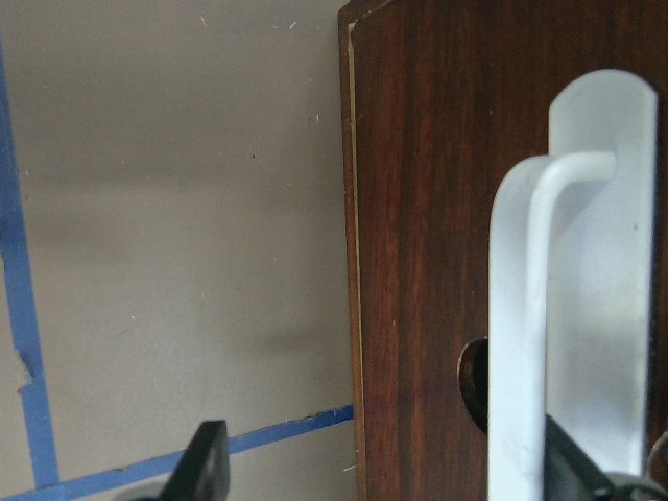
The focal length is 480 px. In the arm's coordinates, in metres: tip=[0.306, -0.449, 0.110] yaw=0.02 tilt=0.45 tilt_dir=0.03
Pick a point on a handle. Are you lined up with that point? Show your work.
Handle: at (543, 312)
Where the gripper would land: (266, 342)
Gap right in the image ≈ 0.019 m
Gap up in the image ≈ 0.047 m
Image right, in the arm's axes = (cos(yaw), sin(yaw)) = (cos(0.02), sin(0.02)) = (1.000, 0.020)
Image up, in the arm's axes = (-sin(yaw), cos(yaw)) = (-0.020, 1.000)
Move = gap right · image right + gap up · image up = 0.019 · (1.000, 0.020) + 0.047 · (-0.020, 1.000) = (0.018, 0.047) m
New position = tip + move = (0.306, -0.449) + (0.018, 0.047) = (0.324, -0.402) m
Length of the move = √(0.018² + 0.047²) = 0.050 m
Lined up (within 0.02 m)? 0.050 ≥ 0.02, so no
